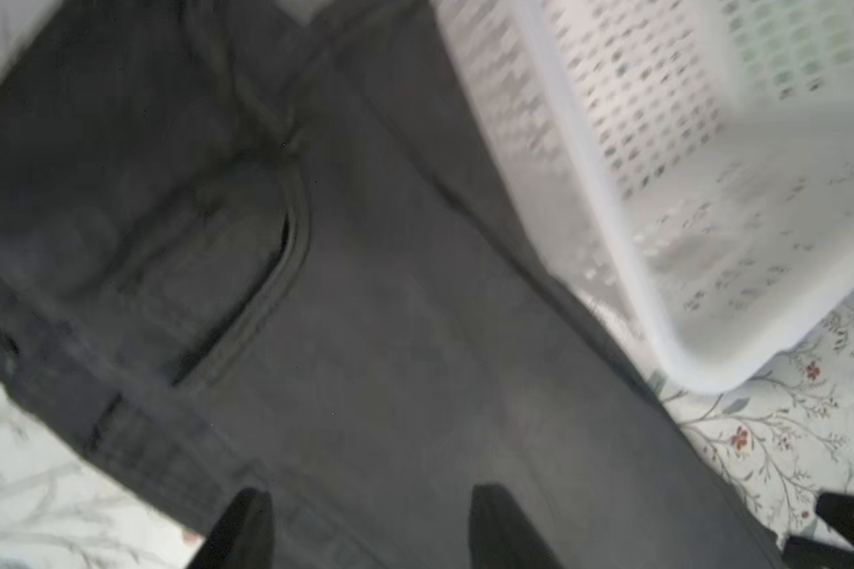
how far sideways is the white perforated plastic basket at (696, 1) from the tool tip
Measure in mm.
right: 225
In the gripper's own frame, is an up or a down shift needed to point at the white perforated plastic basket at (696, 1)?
up
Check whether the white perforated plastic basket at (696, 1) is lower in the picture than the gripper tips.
no
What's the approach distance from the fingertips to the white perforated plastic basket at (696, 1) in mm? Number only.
288
